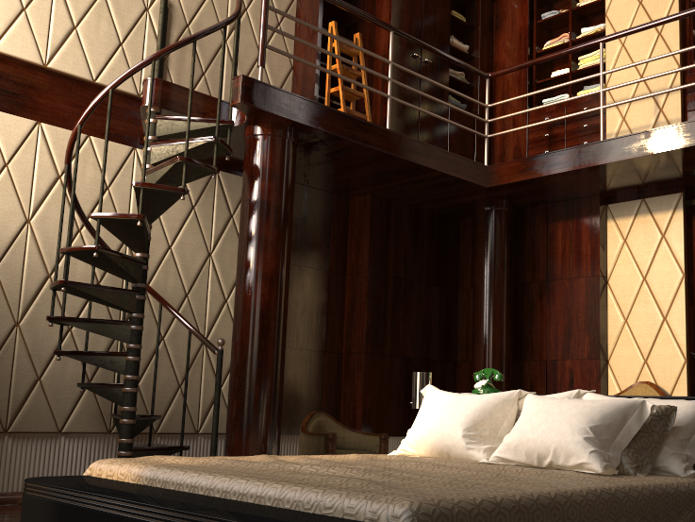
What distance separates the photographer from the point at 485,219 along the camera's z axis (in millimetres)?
6401

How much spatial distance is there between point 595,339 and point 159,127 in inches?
132

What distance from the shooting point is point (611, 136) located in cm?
622

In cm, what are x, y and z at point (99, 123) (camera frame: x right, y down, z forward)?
(-154, -86, 533)

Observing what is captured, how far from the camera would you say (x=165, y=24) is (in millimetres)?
5370

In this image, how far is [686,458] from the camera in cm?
285

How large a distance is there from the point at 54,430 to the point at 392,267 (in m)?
2.75

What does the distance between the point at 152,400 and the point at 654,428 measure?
3.08 m

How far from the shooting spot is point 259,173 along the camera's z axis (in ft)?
16.1

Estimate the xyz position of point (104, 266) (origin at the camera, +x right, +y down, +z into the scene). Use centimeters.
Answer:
(-128, 3, 451)

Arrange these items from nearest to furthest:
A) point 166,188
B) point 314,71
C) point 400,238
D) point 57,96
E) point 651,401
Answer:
1. point 651,401
2. point 166,188
3. point 57,96
4. point 314,71
5. point 400,238

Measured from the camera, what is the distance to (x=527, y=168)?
5.84m

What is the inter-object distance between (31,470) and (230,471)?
280 cm

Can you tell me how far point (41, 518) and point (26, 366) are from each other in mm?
2547

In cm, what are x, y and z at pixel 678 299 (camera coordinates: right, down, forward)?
(228, 27, 563)

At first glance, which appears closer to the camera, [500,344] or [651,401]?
[651,401]

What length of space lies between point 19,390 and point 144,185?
1407 millimetres

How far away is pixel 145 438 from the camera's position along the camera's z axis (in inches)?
206

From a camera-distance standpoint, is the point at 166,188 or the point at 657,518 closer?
the point at 657,518

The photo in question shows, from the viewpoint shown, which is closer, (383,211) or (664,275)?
(664,275)

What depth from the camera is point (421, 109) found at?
18.8 ft

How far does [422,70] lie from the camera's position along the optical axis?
262 inches

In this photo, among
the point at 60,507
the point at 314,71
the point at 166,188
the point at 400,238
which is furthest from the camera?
the point at 400,238
